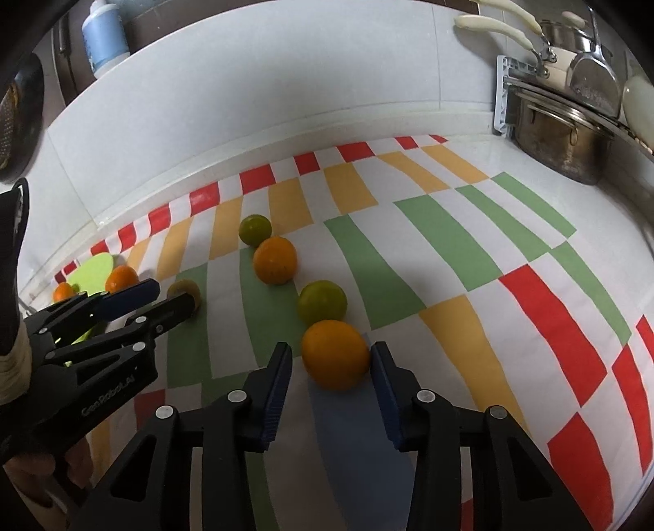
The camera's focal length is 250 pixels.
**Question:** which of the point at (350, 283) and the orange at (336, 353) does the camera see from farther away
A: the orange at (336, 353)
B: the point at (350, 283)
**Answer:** B

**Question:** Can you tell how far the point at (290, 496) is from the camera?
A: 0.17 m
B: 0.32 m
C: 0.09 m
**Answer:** C

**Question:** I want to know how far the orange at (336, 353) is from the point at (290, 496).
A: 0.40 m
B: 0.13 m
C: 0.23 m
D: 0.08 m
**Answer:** D

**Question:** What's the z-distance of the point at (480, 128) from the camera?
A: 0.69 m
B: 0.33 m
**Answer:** B

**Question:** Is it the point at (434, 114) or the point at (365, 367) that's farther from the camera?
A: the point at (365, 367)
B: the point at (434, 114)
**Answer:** B

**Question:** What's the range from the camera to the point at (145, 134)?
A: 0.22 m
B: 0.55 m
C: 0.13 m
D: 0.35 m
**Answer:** A

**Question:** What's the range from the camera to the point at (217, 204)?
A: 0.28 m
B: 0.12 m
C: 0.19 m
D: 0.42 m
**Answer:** A

